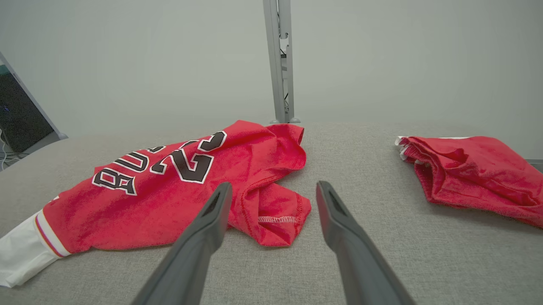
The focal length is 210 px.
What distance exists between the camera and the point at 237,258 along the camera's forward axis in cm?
21.1

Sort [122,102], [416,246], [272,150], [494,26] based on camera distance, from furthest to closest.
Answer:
[122,102] > [494,26] > [272,150] > [416,246]

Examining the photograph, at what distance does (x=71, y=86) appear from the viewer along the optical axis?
760 mm

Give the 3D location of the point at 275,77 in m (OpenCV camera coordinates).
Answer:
(0.014, -0.296, 0.670)

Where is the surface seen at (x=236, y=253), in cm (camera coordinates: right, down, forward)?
(-3.5, 8.7, 21.4)

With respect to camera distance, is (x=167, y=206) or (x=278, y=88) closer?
(x=167, y=206)

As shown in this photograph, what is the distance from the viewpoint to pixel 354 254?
6.6 centimetres

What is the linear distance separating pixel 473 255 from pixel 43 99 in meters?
1.32

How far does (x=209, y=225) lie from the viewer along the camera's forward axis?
0.08 metres

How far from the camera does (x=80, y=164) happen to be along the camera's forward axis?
0.39 meters

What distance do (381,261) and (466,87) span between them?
827mm

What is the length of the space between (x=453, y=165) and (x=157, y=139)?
49.3 cm

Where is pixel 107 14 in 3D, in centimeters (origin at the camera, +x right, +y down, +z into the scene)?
(-48.9, -46.5, 60.2)

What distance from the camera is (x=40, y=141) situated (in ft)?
4.91

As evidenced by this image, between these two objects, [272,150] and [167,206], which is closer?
[167,206]

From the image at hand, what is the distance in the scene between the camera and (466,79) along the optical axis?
0.59 m

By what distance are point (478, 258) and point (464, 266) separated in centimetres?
2.0

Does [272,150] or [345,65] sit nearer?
[272,150]

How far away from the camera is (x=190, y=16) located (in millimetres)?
585

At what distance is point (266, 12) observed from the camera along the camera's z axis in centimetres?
56.3

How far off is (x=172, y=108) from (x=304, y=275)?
773mm

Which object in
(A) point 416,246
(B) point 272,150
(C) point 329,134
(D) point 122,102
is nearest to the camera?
(A) point 416,246

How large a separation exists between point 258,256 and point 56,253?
229mm
